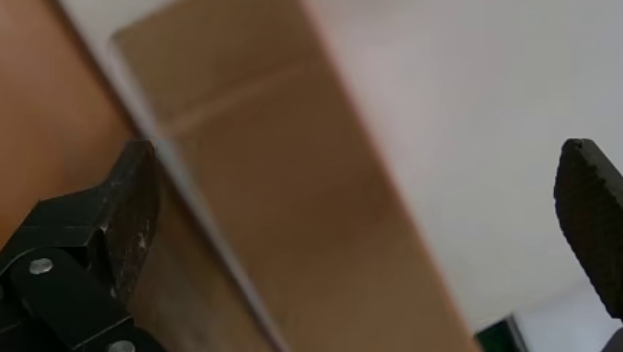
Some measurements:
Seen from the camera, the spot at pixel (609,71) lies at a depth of 431mm.
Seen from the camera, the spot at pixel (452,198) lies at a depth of 451mm.
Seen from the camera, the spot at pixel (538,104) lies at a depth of 435mm.
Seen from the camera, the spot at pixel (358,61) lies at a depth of 404mm.
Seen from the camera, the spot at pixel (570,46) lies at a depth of 420mm.
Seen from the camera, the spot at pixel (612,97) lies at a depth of 439mm.
